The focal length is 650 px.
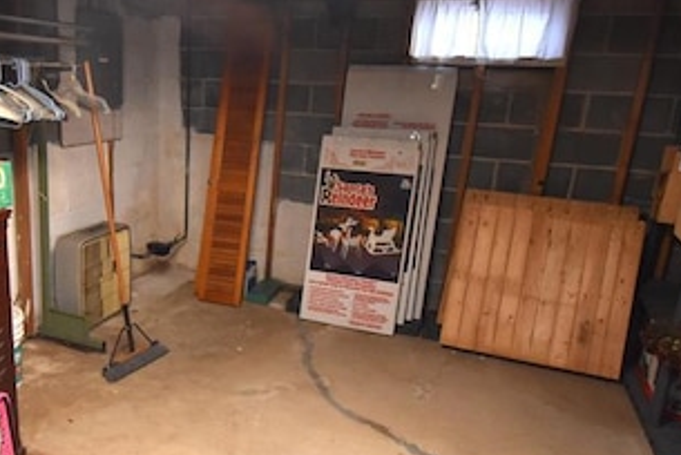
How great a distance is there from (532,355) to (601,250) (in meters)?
0.69

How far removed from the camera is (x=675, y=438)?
325 centimetres

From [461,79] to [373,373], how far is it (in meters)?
1.93

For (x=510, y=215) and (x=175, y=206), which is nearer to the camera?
(x=510, y=215)

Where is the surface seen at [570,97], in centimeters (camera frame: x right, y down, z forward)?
(128, -75, 431)

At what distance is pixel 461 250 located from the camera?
418 cm

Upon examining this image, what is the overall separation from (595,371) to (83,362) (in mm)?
2842

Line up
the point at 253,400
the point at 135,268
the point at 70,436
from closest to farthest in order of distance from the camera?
1. the point at 70,436
2. the point at 253,400
3. the point at 135,268

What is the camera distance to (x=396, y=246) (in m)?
4.29

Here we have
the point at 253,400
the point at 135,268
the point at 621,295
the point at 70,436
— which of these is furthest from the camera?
the point at 135,268

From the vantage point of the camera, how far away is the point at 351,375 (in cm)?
363

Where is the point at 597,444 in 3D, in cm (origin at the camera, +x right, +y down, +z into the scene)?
(112, 100, 323)

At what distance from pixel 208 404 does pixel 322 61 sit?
251 cm

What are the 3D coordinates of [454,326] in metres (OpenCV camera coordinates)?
(0.64, 0.61, 4.14)

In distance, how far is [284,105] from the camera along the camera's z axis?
15.1 feet

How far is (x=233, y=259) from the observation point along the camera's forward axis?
15.0 feet

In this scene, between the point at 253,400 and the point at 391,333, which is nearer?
the point at 253,400

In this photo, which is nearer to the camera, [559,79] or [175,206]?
[559,79]

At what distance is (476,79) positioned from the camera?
14.2 ft

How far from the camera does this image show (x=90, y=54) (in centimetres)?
397

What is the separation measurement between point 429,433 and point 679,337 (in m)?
1.06

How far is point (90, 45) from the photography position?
13.0ft

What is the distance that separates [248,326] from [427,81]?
6.26ft
